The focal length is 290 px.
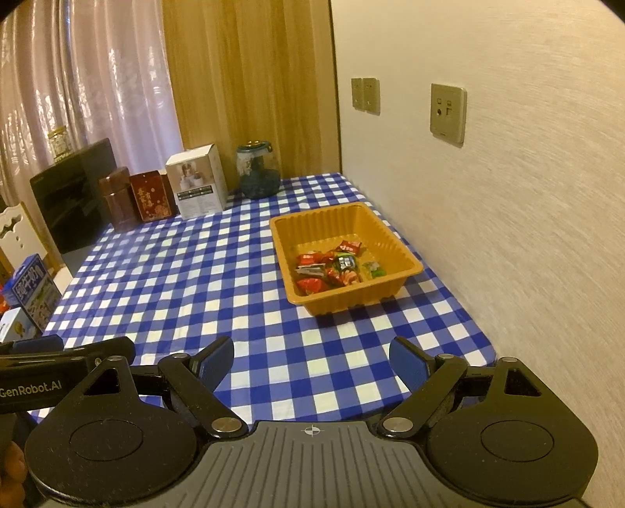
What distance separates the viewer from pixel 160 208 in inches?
32.04

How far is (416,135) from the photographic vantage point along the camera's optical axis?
480 mm

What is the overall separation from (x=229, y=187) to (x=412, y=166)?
626mm

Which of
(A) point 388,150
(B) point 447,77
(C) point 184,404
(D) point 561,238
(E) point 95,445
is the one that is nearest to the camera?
(E) point 95,445

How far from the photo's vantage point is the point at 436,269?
1.716 ft

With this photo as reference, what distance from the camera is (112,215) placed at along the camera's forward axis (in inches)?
30.34

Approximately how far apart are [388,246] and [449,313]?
16.6 centimetres

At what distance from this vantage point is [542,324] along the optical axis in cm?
27.4

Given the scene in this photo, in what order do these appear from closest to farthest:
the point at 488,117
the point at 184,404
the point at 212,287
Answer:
the point at 184,404 → the point at 488,117 → the point at 212,287

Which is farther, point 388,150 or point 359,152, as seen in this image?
point 359,152

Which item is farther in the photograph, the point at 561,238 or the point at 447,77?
the point at 447,77

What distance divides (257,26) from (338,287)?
0.795 m

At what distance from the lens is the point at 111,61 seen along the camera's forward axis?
108.2cm

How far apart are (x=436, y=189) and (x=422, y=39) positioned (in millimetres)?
275

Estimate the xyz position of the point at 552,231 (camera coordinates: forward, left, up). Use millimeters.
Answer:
(243, -270, 44)

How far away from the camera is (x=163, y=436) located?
49 millimetres

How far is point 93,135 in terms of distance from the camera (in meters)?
1.317

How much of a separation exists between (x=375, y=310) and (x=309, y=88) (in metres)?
0.726

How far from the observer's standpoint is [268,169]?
2.736 feet

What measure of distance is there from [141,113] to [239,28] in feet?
3.635

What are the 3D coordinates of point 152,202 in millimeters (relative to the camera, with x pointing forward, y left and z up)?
(797, 492, 214)

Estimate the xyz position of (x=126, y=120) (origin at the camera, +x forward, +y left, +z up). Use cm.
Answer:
(133.6, 111.0, 90.5)

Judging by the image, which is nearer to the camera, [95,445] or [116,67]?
[95,445]
